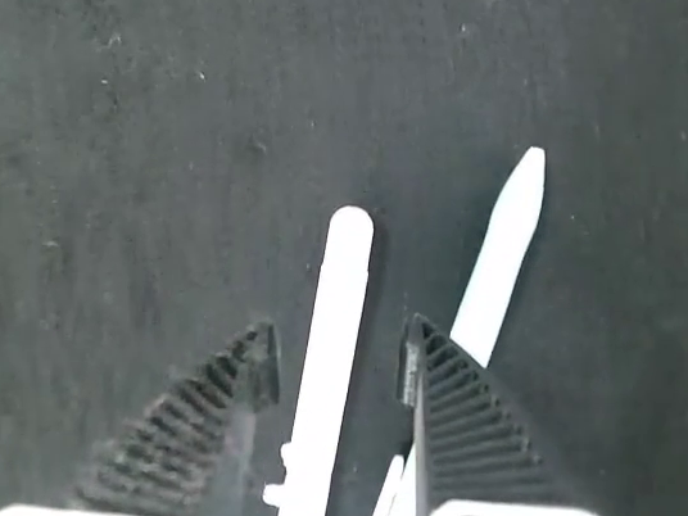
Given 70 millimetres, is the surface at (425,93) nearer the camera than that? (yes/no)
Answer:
no
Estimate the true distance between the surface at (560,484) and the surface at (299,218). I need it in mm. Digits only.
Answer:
93
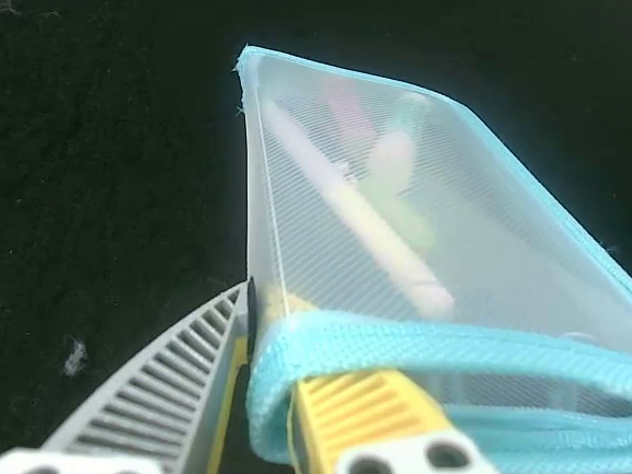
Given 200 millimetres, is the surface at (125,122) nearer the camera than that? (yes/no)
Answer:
no
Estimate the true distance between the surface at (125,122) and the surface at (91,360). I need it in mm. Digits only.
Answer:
118
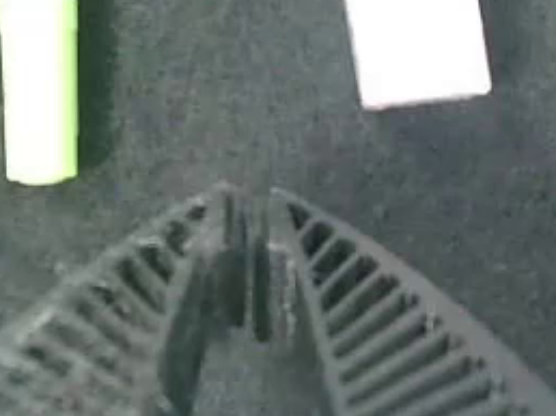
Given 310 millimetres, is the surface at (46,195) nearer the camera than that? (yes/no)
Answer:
yes
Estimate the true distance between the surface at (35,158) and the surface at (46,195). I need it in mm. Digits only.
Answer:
8
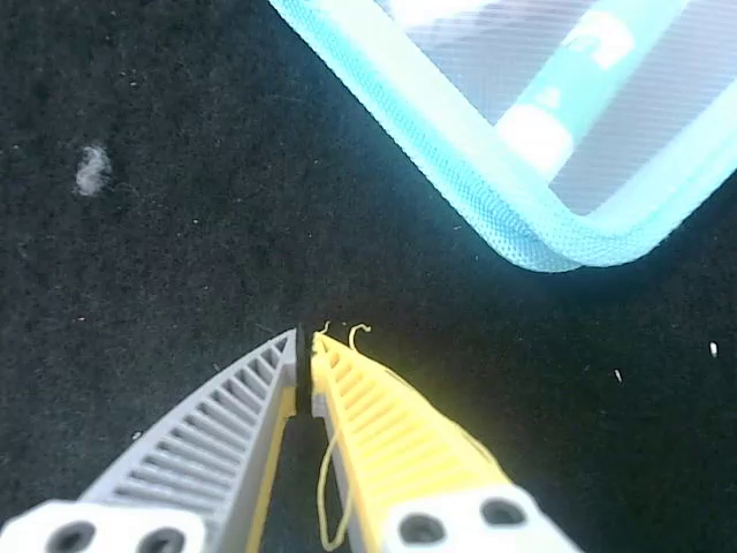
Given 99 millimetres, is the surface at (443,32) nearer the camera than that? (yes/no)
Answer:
no
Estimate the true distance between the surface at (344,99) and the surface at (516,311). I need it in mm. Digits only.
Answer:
78
